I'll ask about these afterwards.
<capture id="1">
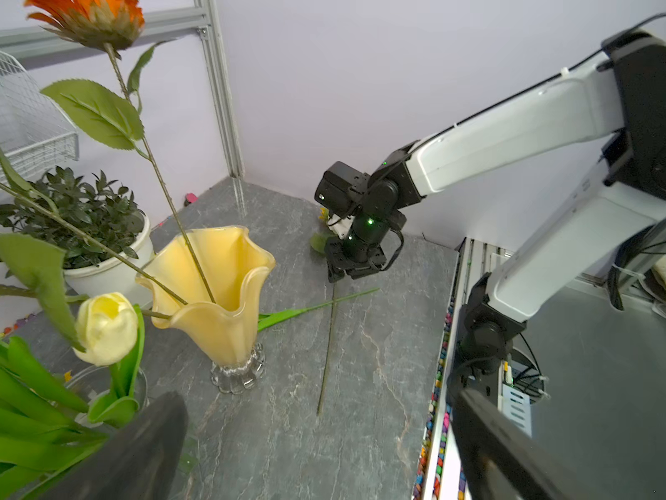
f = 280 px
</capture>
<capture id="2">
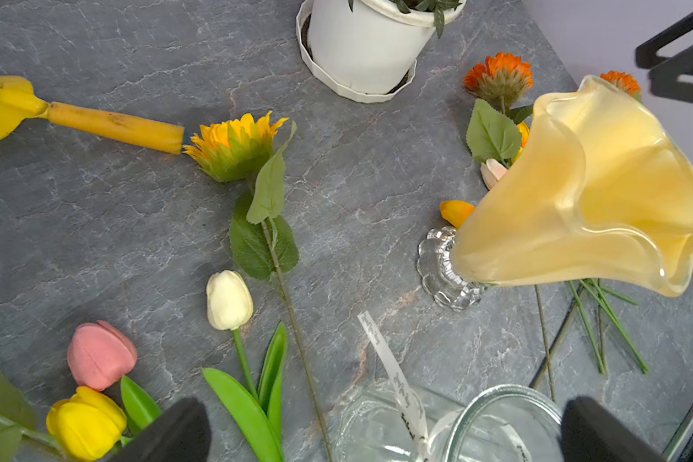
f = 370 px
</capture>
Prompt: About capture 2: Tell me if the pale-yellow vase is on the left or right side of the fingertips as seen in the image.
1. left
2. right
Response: 2

